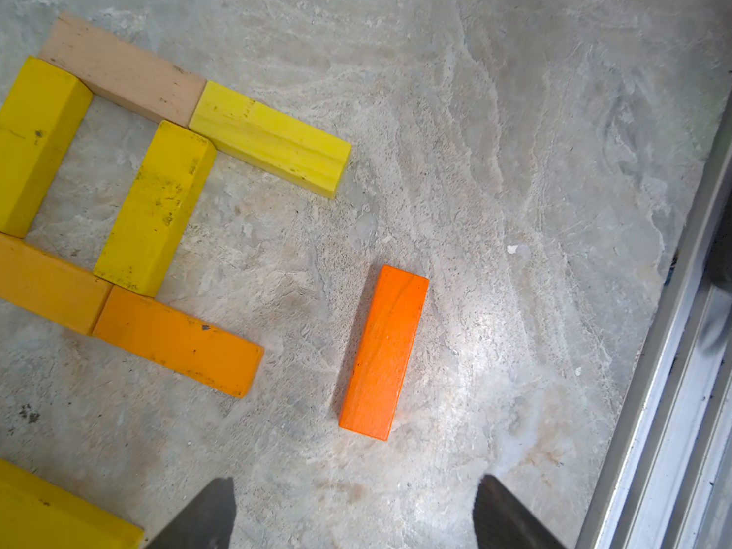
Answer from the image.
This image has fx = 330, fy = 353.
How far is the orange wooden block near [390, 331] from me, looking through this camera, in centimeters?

18.7 centimeters

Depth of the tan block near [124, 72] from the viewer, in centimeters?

19.0 centimeters

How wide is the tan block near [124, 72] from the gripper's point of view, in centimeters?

3.3 centimeters

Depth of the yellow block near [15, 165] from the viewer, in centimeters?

17.8 centimeters

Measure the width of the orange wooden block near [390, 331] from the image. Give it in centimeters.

2.8 centimeters

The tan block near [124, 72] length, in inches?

3.4 inches

